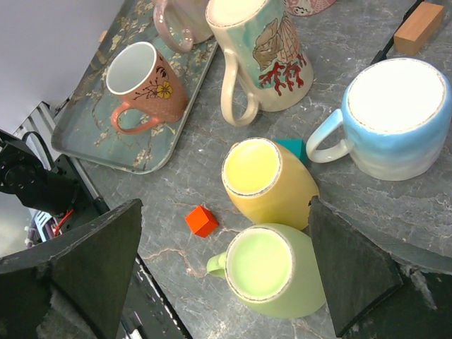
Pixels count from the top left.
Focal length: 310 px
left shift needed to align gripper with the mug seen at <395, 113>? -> no
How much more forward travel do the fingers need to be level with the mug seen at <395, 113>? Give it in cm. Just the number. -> 10.5
